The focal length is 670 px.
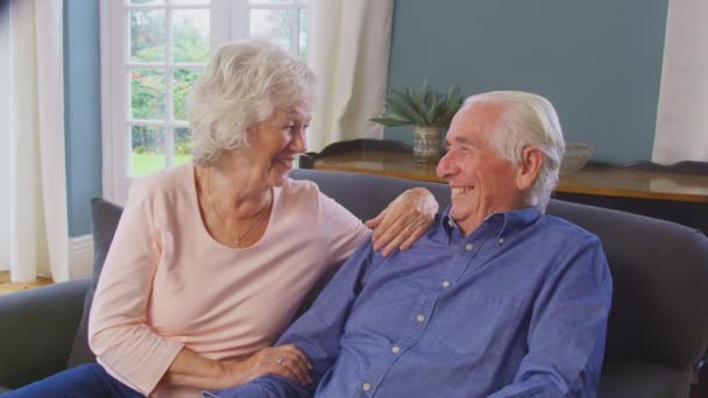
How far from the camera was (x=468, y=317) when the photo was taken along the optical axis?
1.30 metres

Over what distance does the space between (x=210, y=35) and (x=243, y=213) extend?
7.70 feet

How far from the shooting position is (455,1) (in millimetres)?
2945

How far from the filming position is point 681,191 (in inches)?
83.9

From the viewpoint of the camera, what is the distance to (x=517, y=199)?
4.70 feet

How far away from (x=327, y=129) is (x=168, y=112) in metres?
1.17

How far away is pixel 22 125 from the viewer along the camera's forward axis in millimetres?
3432

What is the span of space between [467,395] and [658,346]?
42 centimetres

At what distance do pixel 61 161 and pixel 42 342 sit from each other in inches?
81.6

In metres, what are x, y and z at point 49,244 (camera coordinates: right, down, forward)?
(-1.60, 0.24, 3.52)

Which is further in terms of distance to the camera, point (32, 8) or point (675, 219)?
point (32, 8)

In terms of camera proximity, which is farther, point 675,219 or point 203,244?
point 675,219

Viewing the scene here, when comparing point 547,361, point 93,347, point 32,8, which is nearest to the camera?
point 547,361

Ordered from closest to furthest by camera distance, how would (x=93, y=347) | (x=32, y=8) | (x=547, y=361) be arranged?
(x=547, y=361) < (x=93, y=347) < (x=32, y=8)

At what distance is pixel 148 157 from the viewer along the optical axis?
3.90 m

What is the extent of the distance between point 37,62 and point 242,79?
2458 millimetres

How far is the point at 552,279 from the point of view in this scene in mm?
1244

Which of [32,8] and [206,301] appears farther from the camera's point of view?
[32,8]

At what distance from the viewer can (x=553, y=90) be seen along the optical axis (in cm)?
281

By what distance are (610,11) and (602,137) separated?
506 mm

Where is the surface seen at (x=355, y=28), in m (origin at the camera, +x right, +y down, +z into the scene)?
(0.01, -0.75, 2.96)

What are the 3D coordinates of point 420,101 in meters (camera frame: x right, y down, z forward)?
(0.26, -0.38, 2.65)

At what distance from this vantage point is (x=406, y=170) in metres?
2.47
